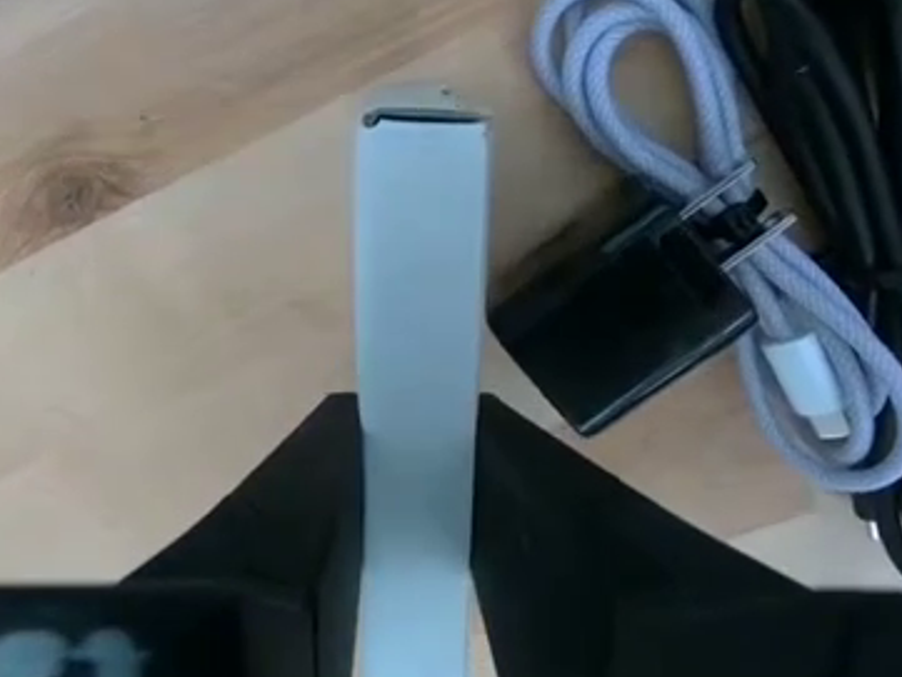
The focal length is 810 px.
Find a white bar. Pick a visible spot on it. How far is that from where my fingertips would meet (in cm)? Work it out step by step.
Where the fingertips would meet: pixel (420, 434), depth ≈ 11.0 cm
White bar: pixel (421, 148), depth ≈ 8.2 cm
Ahead = object depth − fingertip depth = 8.2 − 11.0 = -2.8 cm
Right of the fingertips ≈ -0.2 cm
Down from the fingertips ≈ -3.4 cm
Straight-line distance = √(ahead² + right² + down²) = √((-2.8)² + (-0.2)² + (-3.4)²) = 4.4 cm
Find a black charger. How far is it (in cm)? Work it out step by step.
Pixel: (635, 308)
Edge pixels: (535, 384), (758, 195)
Span in the image = √((758 − 535)² + (384 − 195)²) = 292 px
Actual span ≈ 5.6 cm
Depth = focal length × actual span / span in the image = 810 × 5.6 / 292 = 15.5 cm
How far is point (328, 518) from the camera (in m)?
0.071
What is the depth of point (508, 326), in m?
0.148
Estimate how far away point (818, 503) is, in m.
0.188
